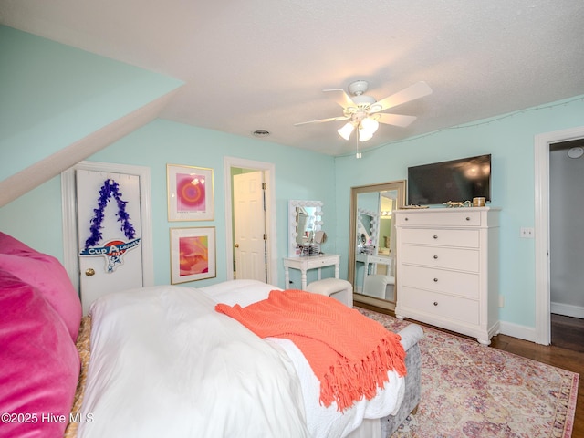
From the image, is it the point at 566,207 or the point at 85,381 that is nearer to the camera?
the point at 85,381

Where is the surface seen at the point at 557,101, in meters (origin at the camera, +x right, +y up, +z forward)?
(2.55, 1.13, 2.47)

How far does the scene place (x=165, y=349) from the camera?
42.6 inches

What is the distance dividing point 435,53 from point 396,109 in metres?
0.87

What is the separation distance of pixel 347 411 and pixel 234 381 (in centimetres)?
59

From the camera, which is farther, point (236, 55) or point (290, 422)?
point (236, 55)

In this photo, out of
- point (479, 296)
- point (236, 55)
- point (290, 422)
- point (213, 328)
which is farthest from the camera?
point (479, 296)

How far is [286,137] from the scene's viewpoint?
11.3 ft

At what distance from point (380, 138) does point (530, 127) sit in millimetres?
1537

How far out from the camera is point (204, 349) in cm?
108

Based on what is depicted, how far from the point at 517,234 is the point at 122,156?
4.19 meters

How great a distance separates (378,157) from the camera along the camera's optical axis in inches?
155

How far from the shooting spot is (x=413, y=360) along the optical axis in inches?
63.1

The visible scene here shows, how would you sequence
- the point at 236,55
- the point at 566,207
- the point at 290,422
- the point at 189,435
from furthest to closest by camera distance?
1. the point at 566,207
2. the point at 236,55
3. the point at 290,422
4. the point at 189,435

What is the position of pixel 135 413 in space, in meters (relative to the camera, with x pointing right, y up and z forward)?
(-0.46, -0.58, 0.76)

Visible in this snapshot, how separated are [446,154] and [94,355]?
3782mm

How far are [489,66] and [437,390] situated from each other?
95.6 inches

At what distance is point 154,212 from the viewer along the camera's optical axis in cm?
273

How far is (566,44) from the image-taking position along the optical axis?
5.34 feet

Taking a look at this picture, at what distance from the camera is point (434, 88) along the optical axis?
7.15ft

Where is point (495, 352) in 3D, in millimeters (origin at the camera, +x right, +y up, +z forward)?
(1939, -1271, 2443)

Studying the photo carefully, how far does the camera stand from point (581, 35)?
155 centimetres
